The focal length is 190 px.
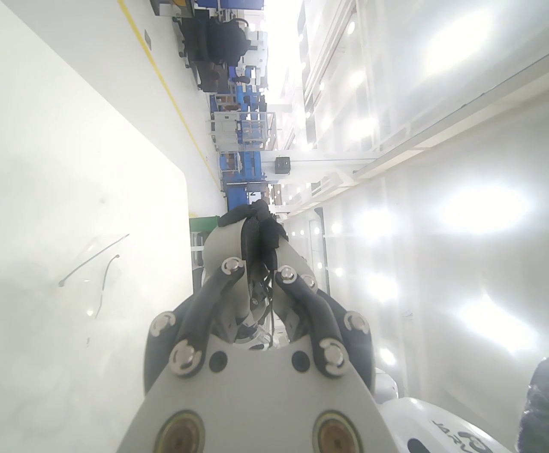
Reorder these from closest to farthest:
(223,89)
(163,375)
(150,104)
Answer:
(163,375), (150,104), (223,89)

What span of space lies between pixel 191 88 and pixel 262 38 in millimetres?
1532

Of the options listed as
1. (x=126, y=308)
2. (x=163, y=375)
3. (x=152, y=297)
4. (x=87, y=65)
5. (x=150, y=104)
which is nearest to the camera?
(x=163, y=375)

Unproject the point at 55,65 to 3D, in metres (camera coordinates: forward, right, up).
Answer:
(0.252, -0.275, 0.210)

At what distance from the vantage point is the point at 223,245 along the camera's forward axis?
0.11 m

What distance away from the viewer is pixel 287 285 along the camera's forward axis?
0.09 m

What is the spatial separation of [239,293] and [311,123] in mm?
6953

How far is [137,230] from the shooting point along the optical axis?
16.06 inches

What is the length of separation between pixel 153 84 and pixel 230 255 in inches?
104.86

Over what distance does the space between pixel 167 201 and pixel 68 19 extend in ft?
4.71

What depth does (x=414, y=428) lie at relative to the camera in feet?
1.07

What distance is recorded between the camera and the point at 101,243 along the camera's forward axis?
305mm

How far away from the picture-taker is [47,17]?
957 millimetres

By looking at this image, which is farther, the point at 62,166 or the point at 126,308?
the point at 126,308

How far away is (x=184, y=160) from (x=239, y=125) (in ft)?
8.96

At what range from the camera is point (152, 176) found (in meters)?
0.49

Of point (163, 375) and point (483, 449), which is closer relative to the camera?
point (163, 375)

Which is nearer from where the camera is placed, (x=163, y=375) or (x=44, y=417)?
(x=163, y=375)

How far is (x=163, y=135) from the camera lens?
2.18 m

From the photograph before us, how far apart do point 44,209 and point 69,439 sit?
0.911 feet

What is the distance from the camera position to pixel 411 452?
307 mm

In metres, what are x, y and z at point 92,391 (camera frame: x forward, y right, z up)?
(0.268, -0.241, -0.233)

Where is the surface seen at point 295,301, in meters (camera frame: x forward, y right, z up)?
(0.082, 0.014, -0.033)
